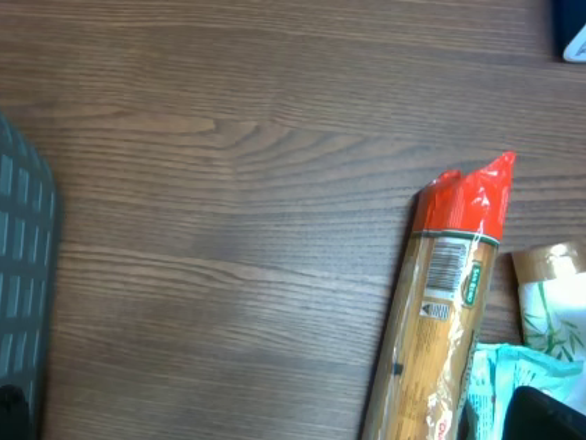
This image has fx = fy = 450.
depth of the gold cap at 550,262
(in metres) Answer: 0.339 metres.
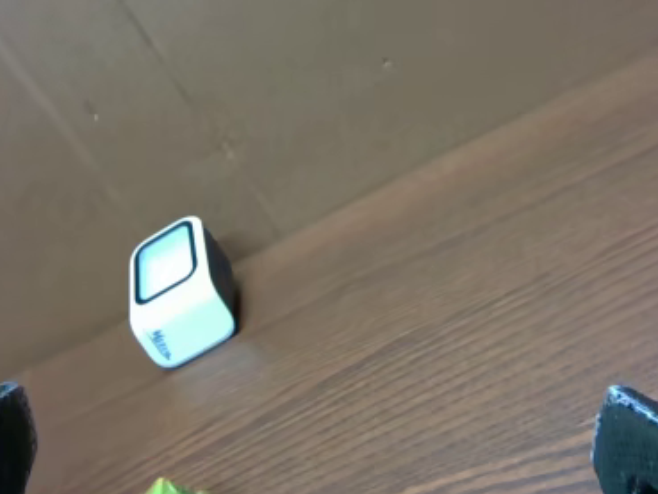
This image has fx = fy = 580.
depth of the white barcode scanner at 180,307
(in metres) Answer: 0.524 metres.
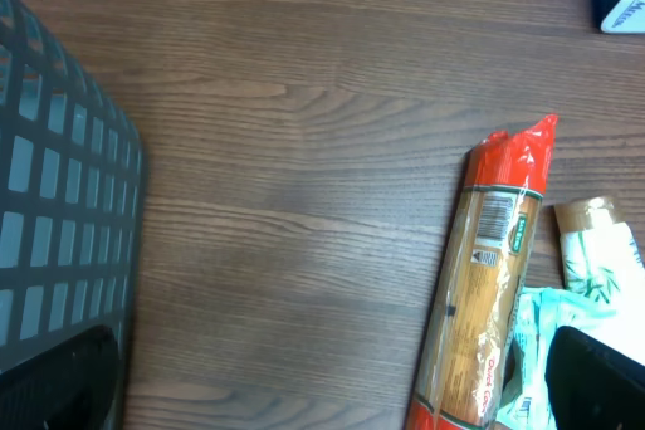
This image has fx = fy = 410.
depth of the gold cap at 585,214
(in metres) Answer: 0.340 metres.
